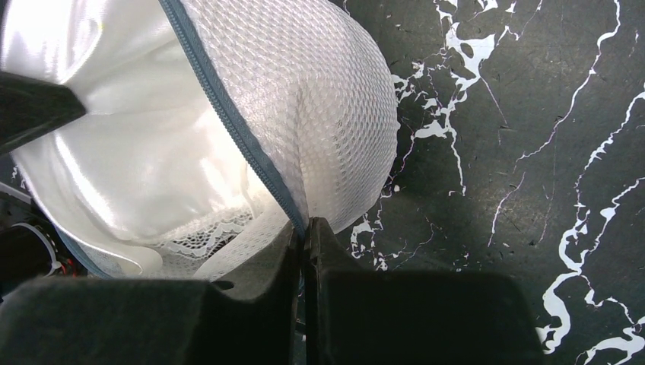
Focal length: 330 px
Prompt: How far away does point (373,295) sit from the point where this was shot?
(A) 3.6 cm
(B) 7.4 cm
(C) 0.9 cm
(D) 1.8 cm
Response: (A)

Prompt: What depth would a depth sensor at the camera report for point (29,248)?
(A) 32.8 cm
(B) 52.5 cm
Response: (A)

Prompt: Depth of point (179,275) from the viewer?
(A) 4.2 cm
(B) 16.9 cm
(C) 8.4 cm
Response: (B)

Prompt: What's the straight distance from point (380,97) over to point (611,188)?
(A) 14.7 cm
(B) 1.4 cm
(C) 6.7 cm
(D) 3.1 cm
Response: (A)

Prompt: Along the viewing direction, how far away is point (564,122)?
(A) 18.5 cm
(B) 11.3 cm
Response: (A)

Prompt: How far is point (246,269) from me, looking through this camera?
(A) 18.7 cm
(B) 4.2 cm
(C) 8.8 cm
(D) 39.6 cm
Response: (C)

